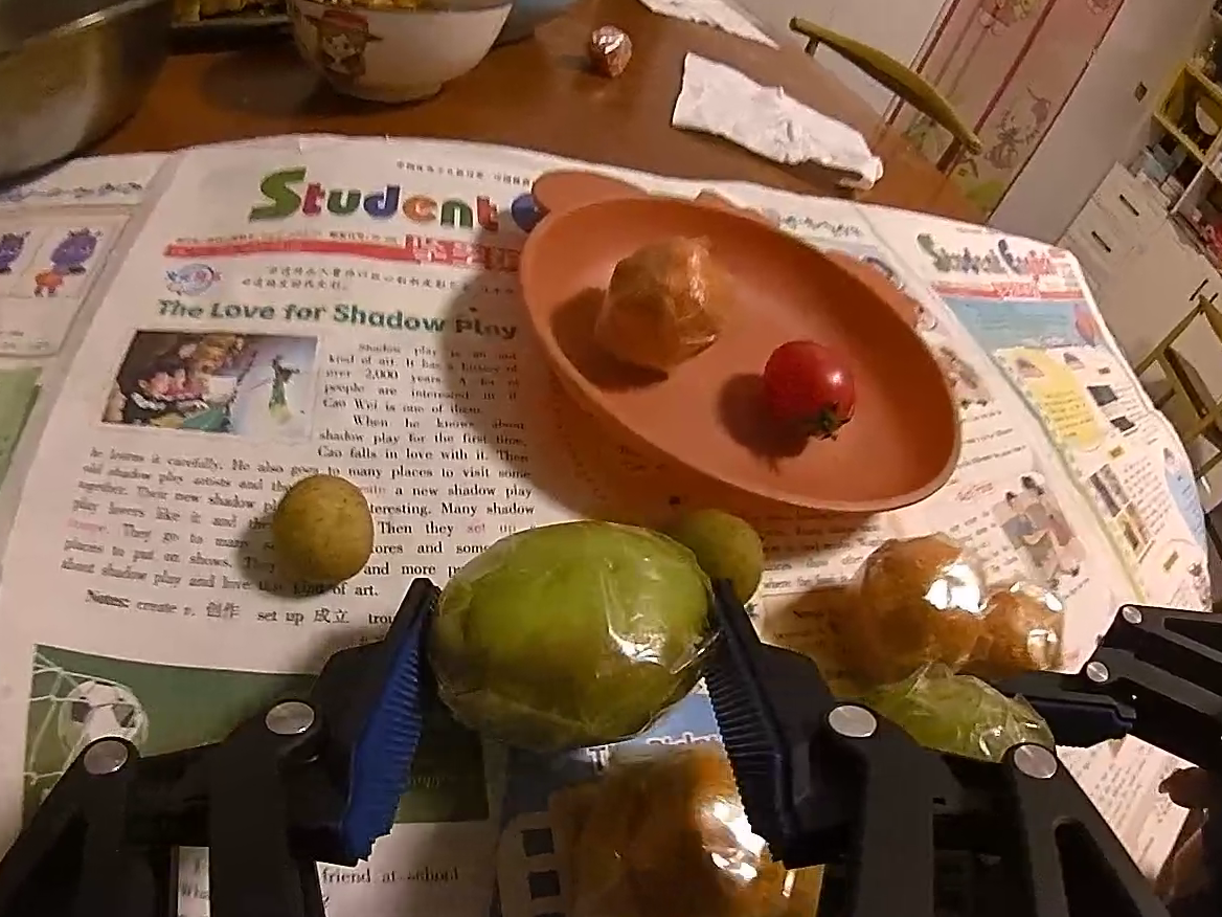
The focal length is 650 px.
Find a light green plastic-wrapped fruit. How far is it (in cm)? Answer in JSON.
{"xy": [565, 635], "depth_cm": 9.4}
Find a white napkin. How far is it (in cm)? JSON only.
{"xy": [722, 102], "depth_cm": 39.6}
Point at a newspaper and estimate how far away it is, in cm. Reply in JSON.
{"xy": [280, 310], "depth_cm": 18.0}
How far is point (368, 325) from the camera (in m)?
0.19
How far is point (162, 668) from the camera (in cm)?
11.3
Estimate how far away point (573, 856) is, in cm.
11.4
